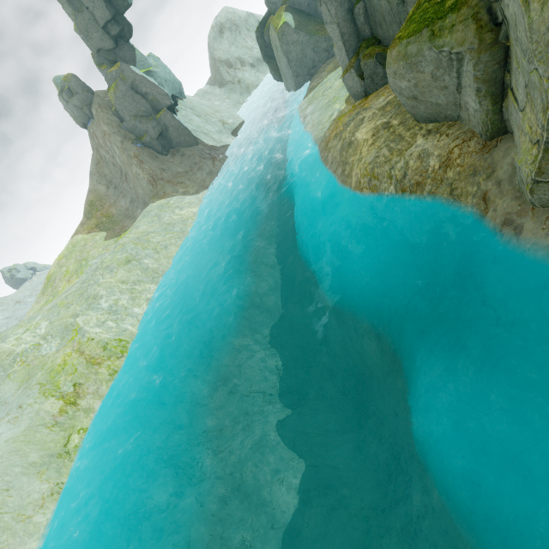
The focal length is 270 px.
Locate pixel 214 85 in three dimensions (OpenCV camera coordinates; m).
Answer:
(-12.76, -39.92, 57.94)

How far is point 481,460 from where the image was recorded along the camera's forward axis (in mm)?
6273

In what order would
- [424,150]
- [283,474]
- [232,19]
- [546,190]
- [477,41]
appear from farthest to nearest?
[232,19], [283,474], [424,150], [477,41], [546,190]

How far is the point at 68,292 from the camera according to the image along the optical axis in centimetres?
2541

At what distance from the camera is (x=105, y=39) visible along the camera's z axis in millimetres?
31609

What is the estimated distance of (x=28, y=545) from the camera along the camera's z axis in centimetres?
1252

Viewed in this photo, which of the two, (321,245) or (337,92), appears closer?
(321,245)

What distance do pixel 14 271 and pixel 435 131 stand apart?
3316 inches

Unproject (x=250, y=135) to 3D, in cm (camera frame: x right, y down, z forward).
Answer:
(-328, -1939, 3819)

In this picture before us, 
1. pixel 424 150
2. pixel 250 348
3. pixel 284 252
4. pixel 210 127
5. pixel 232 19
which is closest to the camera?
pixel 424 150

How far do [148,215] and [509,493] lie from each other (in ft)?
103

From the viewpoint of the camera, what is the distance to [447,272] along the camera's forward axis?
27.8ft

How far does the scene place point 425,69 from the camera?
7.32 meters

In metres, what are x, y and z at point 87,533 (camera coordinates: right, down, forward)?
(-8.51, 11.78, 12.46)

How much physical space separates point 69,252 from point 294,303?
3019cm

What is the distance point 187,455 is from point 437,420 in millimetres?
12832

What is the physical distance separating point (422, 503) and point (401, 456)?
3379 mm

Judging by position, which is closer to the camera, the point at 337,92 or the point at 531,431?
the point at 531,431

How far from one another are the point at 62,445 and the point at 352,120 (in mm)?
23348

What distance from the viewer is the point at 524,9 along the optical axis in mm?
4016

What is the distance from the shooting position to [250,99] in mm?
53500

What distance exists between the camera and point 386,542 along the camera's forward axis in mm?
10094

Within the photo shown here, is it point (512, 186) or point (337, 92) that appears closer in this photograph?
point (512, 186)
